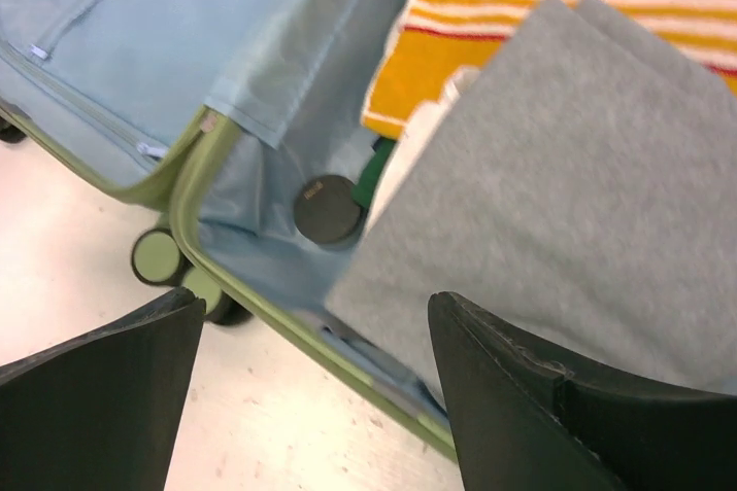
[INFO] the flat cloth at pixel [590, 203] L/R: right
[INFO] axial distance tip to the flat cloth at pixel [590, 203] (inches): 3.9
